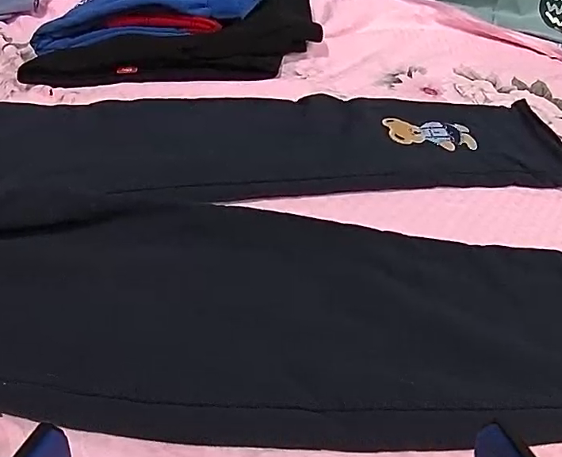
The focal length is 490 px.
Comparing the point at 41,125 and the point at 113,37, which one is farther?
the point at 113,37

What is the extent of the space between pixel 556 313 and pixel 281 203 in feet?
0.59

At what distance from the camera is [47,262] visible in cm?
24.2

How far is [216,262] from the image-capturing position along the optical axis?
0.811 feet

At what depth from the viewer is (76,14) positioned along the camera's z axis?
1.522ft

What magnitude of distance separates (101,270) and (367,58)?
0.40 metres

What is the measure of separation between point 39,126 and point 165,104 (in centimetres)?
11.0

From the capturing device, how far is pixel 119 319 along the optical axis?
0.21 m

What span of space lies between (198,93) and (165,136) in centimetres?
9.8

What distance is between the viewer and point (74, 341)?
200mm

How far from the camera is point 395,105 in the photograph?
1.396 feet

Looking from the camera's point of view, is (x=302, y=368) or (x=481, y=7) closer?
(x=302, y=368)

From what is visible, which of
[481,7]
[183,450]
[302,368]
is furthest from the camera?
[481,7]

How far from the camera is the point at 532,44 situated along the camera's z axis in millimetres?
600

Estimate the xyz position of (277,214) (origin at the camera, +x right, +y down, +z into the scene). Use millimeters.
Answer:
(-2, -8, 282)

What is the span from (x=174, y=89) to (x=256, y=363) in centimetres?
32.8

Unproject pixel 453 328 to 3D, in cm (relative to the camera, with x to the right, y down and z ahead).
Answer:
(8.2, 4.6, 21.7)

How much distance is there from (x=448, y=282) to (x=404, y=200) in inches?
3.76

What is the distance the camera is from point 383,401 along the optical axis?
0.18 m

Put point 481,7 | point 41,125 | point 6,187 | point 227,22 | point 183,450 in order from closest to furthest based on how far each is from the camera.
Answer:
point 183,450
point 6,187
point 41,125
point 227,22
point 481,7

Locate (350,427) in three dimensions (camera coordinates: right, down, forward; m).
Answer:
(0.027, 0.075, 0.174)

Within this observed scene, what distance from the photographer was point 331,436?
17.0 cm

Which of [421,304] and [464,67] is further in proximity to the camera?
[464,67]
